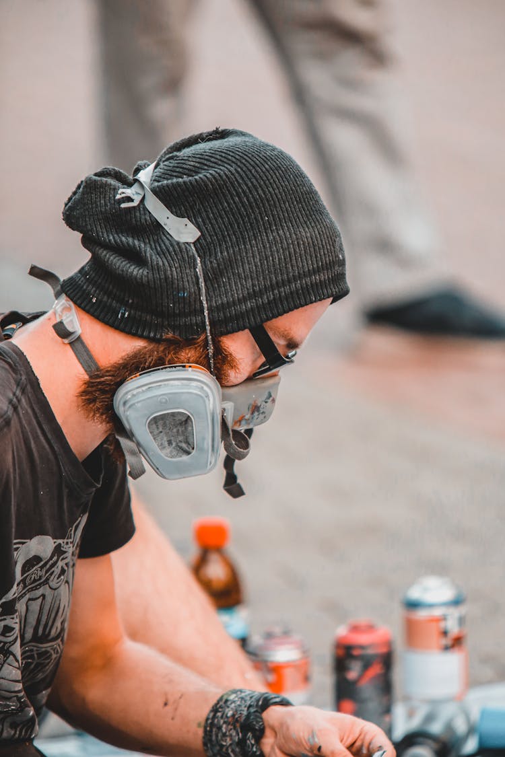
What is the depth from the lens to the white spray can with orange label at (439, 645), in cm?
551.6
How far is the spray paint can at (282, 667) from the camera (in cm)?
528.9
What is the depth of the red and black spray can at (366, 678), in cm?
514.5
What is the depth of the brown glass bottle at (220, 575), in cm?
628.1
